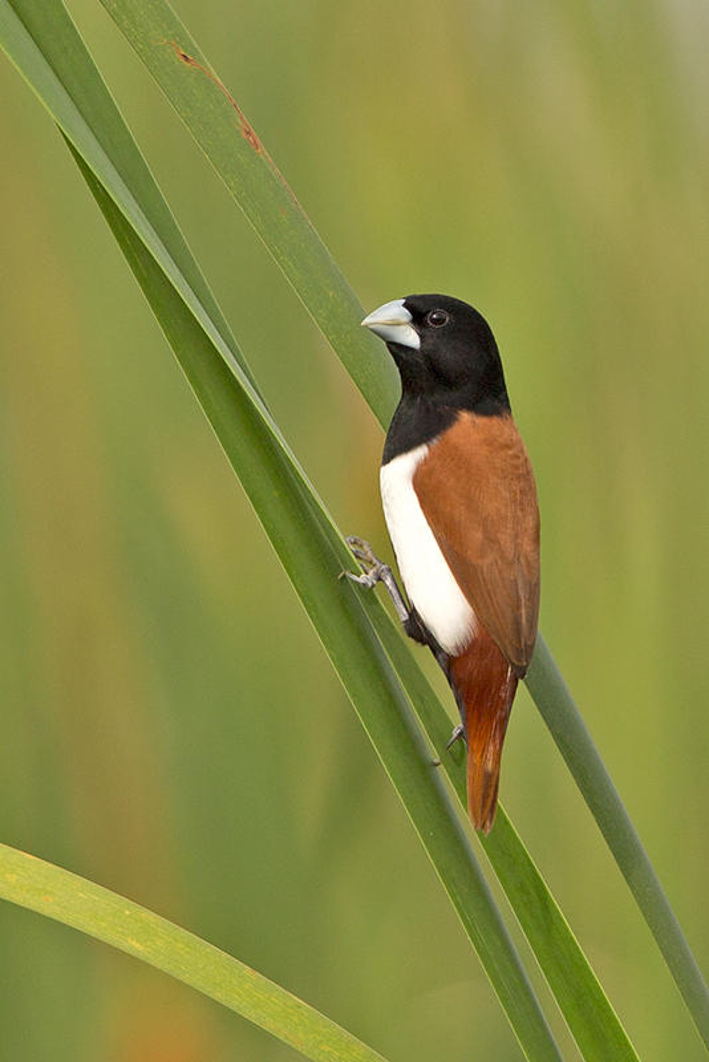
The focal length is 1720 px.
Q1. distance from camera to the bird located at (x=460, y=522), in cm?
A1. roughly 32.9 centimetres

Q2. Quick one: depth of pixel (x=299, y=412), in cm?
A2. roughly 44.1 centimetres

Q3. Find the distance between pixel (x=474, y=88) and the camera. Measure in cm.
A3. roughly 43.7 centimetres

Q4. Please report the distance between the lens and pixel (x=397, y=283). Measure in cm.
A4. roughly 43.0 centimetres

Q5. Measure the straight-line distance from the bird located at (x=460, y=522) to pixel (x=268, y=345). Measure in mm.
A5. roughly 127 millimetres

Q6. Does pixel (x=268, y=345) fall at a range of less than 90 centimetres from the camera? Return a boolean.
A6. true

